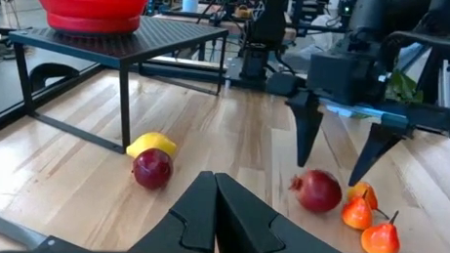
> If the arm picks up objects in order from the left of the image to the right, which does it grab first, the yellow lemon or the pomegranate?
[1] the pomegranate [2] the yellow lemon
[2] the yellow lemon
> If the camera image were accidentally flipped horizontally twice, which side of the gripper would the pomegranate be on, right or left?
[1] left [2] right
[2] right
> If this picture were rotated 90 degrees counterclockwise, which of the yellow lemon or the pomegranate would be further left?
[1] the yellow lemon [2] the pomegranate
[1] the yellow lemon
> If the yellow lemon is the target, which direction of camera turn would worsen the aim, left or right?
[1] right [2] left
[1] right
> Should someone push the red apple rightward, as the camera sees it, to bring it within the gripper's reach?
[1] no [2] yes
[2] yes
